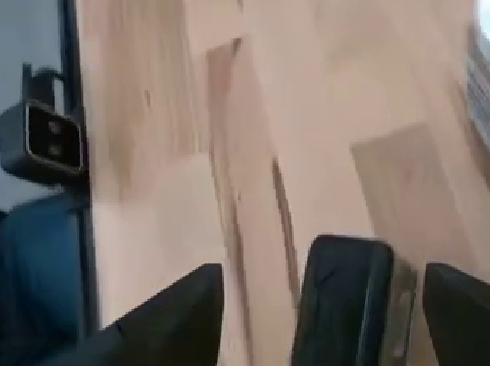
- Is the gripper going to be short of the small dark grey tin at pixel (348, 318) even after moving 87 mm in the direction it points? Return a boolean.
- false
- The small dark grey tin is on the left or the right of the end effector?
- right
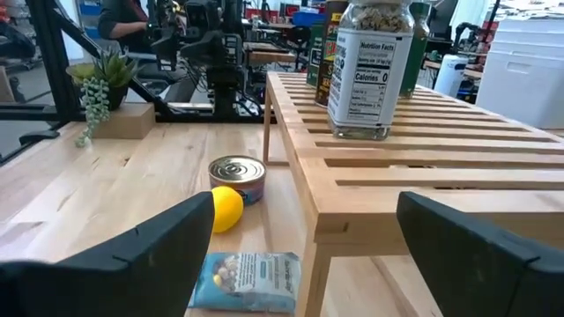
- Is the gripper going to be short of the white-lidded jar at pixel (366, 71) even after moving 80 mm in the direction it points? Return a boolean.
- true
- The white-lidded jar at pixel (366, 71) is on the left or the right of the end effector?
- right
